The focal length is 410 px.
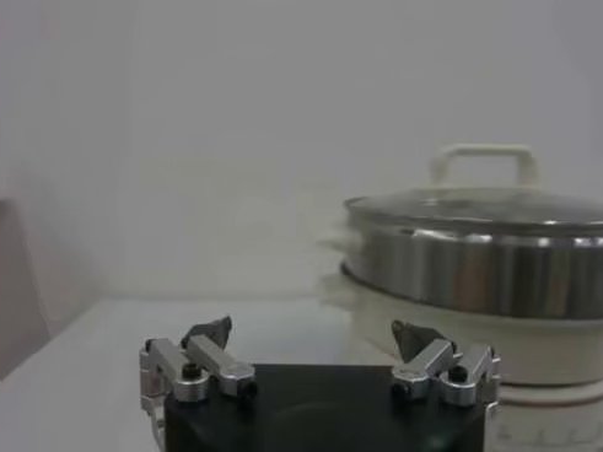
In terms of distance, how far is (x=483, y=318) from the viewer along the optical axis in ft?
1.062

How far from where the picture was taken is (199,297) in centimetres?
77.2

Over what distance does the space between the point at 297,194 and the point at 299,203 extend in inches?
0.65

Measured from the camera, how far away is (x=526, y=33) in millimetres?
740

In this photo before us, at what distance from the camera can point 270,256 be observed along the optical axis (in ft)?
2.593

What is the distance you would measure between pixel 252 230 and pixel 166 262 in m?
0.178

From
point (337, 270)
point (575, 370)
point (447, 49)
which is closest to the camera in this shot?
point (575, 370)

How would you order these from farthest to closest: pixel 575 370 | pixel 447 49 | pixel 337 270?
pixel 447 49 > pixel 337 270 > pixel 575 370

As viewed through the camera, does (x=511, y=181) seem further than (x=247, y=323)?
Yes

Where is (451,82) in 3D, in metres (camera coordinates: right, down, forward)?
(0.277, -0.265, 0.749)

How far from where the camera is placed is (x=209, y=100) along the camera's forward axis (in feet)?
2.395

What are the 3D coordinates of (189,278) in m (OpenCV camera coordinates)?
(-0.219, 0.102, 0.787)

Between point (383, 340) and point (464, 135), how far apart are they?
20.75 inches

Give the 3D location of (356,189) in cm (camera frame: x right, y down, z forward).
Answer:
(10.6, -6.9, 77.7)

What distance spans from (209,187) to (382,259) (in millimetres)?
473

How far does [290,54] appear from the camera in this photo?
724mm

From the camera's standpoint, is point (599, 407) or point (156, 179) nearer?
point (599, 407)

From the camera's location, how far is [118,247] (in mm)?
770

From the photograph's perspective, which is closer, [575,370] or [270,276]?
[575,370]

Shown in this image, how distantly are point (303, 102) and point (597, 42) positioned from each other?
1.822 ft

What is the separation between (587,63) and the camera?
0.753m

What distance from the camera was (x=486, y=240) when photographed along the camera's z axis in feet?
1.060

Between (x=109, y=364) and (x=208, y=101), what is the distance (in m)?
0.463
